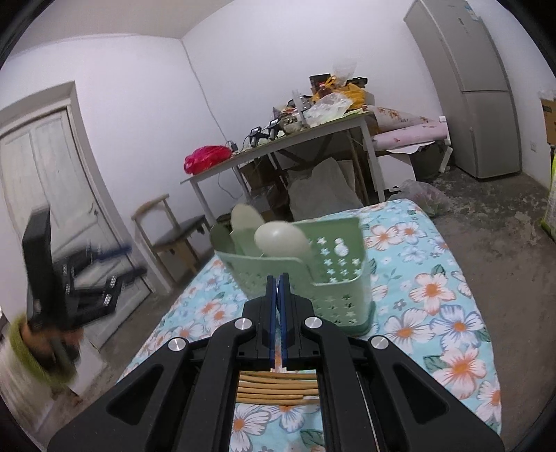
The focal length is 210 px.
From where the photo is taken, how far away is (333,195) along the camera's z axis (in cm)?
151.1

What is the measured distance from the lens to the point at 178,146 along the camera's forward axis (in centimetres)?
187.2

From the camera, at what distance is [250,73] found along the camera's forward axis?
192.2 centimetres

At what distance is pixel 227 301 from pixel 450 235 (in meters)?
1.19

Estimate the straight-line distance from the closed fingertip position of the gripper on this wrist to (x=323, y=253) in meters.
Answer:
0.14

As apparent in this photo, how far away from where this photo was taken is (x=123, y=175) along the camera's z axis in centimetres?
136.0

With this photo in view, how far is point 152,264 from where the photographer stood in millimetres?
1501

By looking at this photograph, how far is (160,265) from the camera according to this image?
152.8 cm

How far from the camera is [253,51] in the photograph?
5.800ft

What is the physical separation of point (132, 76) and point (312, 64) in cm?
185.3

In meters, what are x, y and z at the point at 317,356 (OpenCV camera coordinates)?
(0.015, 0.044, 0.065)

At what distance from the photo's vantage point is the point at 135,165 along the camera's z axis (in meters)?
1.45

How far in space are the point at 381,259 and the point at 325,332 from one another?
11.17 inches

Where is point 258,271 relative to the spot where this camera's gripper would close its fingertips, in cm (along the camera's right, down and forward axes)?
(-1.9, 0.9, 10.3)

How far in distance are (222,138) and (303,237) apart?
2590mm

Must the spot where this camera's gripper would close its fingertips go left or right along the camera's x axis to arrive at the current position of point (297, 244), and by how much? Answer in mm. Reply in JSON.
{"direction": "right", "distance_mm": 23}

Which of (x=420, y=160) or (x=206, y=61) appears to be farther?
(x=206, y=61)

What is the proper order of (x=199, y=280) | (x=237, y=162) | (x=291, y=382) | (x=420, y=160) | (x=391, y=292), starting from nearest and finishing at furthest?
1. (x=291, y=382)
2. (x=391, y=292)
3. (x=199, y=280)
4. (x=237, y=162)
5. (x=420, y=160)

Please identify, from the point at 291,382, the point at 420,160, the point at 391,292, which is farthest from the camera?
the point at 420,160

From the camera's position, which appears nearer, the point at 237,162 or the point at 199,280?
the point at 199,280

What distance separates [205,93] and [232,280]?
2679mm

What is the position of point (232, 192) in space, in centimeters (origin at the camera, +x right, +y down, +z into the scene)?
(-40.6, -35.2, 199.7)

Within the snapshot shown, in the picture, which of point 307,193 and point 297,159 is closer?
point 307,193

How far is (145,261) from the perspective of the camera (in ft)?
4.84

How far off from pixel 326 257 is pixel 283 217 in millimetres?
1282

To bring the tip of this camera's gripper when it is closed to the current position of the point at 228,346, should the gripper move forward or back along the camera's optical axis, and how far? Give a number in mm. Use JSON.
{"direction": "back", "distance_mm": 64}

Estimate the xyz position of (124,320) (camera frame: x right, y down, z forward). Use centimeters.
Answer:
(-130.3, 78.7, 138.7)
